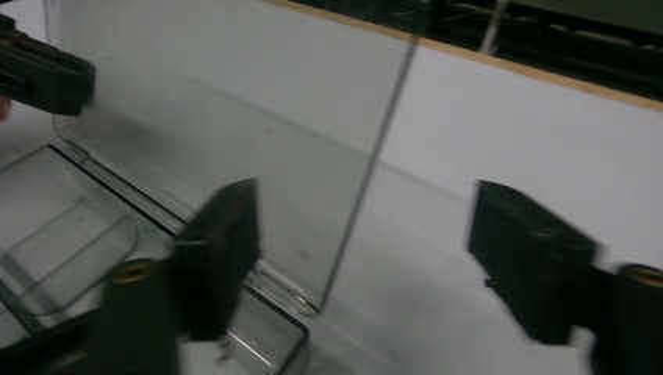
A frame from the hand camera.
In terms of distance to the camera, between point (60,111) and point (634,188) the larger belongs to point (634,188).
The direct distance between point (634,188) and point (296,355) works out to 0.248m.
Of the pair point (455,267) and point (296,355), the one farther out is point (455,267).
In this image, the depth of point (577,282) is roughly 0.066m.
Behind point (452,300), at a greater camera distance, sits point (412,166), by 0.063m.
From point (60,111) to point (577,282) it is 0.216m.
